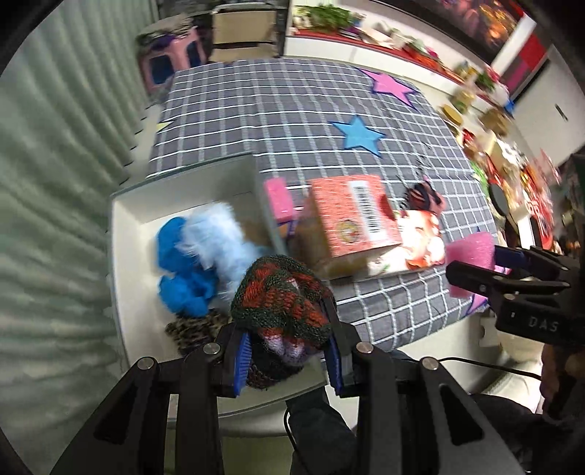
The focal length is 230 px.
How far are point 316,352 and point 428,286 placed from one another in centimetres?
34.0

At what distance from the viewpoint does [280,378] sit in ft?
0.340

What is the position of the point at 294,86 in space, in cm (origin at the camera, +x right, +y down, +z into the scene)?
(1.9, -41.1, 45.9)

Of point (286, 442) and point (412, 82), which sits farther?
point (412, 82)

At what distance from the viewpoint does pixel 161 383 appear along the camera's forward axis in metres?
0.061

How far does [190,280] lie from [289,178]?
0.764 feet

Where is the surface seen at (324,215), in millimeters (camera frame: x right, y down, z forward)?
(33, -30, 194)

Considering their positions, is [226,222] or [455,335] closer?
[226,222]

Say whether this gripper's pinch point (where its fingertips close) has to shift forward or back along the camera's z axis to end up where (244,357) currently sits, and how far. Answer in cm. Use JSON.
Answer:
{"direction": "back", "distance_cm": 4.8}

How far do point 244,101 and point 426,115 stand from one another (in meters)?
0.532

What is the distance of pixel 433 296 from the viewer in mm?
331

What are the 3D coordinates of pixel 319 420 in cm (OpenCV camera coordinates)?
(7.0, 36.8, 37.6)

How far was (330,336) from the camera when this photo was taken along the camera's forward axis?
88mm

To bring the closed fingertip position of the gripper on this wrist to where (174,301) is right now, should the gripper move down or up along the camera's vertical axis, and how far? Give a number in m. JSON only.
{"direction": "down", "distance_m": 0.024}

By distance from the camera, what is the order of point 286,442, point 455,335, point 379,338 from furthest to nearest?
point 455,335, point 286,442, point 379,338

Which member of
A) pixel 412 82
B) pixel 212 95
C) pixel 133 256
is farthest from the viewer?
pixel 412 82

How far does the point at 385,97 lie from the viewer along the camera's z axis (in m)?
0.494

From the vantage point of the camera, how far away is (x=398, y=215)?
30.3 centimetres

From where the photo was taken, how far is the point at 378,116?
45.9 centimetres

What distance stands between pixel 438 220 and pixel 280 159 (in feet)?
1.130

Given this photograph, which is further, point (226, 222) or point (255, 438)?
point (255, 438)

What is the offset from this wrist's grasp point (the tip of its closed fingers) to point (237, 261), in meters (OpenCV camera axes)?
(-0.055, -0.021, 0.117)

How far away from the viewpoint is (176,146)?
37.0 centimetres

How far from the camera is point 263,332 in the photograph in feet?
0.291

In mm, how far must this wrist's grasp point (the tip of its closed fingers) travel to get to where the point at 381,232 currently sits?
119

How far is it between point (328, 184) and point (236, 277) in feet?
0.464

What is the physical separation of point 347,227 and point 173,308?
0.209 metres
